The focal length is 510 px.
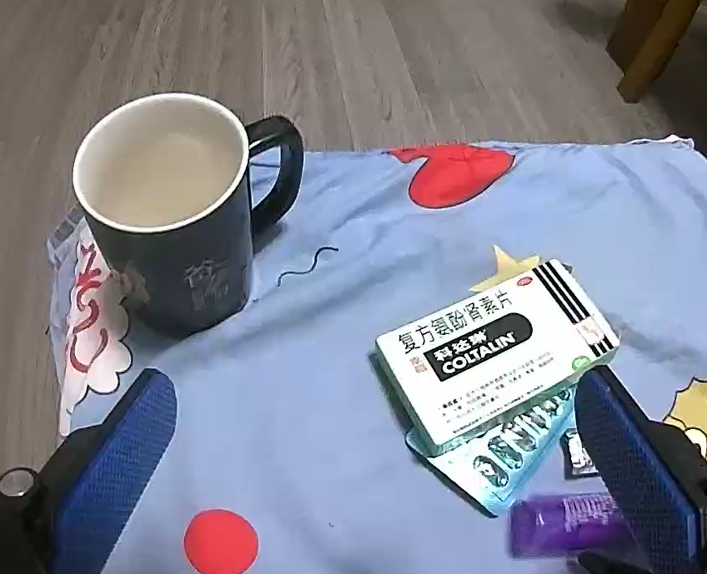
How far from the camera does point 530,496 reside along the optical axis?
25.3 cm

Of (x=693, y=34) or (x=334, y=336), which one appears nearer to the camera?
(x=334, y=336)

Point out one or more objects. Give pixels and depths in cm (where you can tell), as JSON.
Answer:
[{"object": "dark mug", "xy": [183, 209]}, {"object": "green-white medicine box", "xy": [495, 355], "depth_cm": 26.8}, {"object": "teal blister pack", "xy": [503, 455], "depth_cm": 25.8}, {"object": "purple bottle", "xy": [566, 526], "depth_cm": 22.3}, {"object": "blue cartoon cloth", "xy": [349, 442], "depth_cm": 26.2}]

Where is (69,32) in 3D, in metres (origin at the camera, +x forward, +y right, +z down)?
(0.798, -0.563, -0.479)

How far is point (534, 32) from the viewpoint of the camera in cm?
88.0

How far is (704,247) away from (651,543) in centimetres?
36.1

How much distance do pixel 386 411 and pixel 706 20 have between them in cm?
149.5

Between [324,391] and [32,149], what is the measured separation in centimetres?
65.5

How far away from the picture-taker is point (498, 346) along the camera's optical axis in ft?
0.890

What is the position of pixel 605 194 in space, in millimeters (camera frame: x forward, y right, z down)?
(359, 195, -69)

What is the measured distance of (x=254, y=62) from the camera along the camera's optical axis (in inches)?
30.05

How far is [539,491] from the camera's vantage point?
10.05 inches

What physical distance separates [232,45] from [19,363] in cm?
60.3

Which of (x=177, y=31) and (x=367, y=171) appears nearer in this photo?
(x=367, y=171)

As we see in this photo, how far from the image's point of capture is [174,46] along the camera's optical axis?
77.9cm

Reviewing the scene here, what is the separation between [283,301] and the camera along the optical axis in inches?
11.51

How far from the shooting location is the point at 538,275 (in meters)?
0.297

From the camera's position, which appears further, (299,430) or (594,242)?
(594,242)
